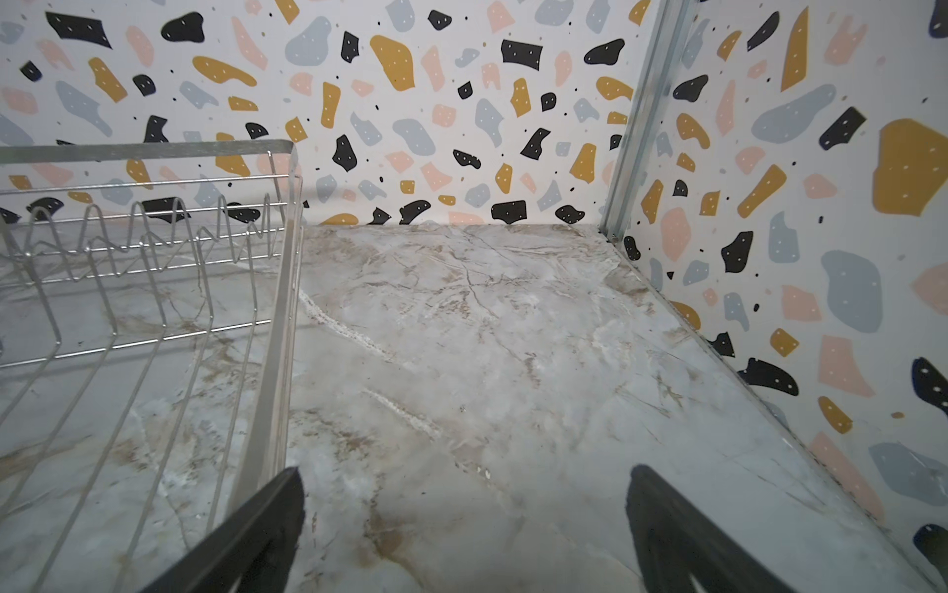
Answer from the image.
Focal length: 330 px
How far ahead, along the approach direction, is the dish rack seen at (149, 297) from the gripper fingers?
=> 22.7 cm
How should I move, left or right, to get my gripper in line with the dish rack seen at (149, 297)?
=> left
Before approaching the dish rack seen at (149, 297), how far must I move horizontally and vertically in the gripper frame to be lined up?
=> 30.4 cm to the left and 6.0 cm down
